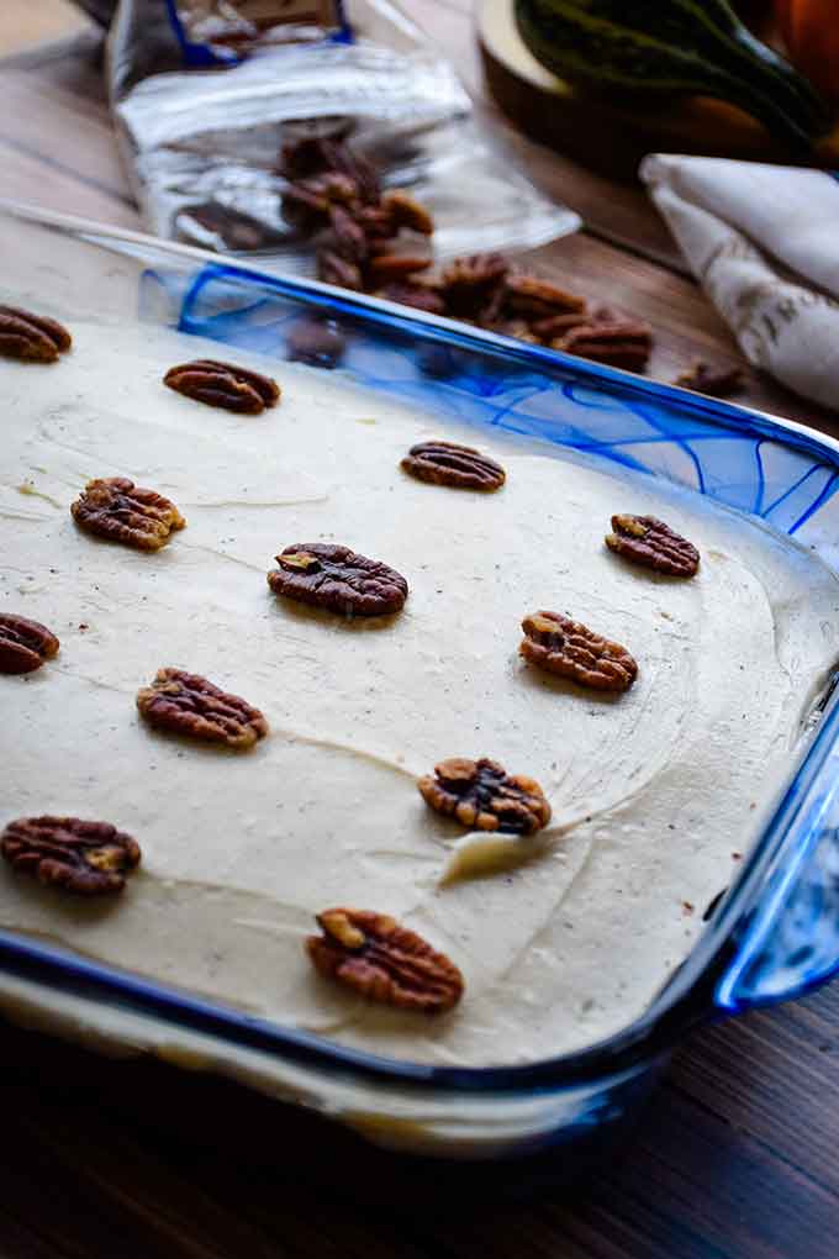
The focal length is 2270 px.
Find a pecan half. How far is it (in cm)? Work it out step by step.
Location: (384, 960)
Edges: (318, 925), (460, 996)
Size in the image = sqrt((460 - 318)**2 + (996 - 925)**2) = 159 px
True size ~ 3.0 cm
Distance = focal length * true size / size in the image = 2270 * 3.0 / 159 = 42.8 cm
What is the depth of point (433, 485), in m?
0.56
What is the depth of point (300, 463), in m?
0.56
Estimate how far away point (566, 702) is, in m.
0.50
